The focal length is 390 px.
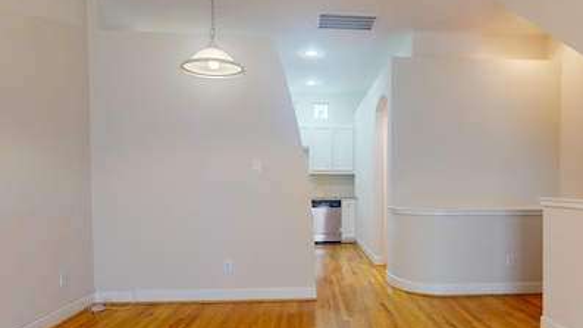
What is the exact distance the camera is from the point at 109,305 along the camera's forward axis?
367cm

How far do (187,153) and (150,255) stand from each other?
1.00m

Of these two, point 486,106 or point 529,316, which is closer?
point 529,316

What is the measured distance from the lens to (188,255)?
373 centimetres

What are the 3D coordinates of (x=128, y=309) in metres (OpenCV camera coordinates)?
(-1.41, 1.29, 3.55)

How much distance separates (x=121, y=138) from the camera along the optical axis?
3.77 meters

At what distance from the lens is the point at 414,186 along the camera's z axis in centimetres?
412

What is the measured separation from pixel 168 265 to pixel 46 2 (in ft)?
7.46

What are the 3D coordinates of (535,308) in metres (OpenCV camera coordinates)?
(2.16, 1.27, 3.12)

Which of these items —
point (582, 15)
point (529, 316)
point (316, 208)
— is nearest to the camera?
point (582, 15)

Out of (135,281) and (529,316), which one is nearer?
(529,316)

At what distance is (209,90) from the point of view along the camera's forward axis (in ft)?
12.3

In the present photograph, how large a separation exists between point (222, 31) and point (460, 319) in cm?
377

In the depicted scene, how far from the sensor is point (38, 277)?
3068 mm

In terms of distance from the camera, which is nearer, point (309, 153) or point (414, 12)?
point (414, 12)

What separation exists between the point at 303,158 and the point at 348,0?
151 cm

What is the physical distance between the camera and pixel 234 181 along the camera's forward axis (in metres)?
3.71

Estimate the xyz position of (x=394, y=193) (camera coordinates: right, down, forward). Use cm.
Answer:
(114, 33, 415)

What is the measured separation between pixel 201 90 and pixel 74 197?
1.40 meters

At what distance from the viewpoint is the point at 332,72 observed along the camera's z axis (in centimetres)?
610

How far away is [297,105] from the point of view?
296 inches

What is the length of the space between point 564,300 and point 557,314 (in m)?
0.14

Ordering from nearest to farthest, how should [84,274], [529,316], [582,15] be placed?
1. [582,15]
2. [529,316]
3. [84,274]
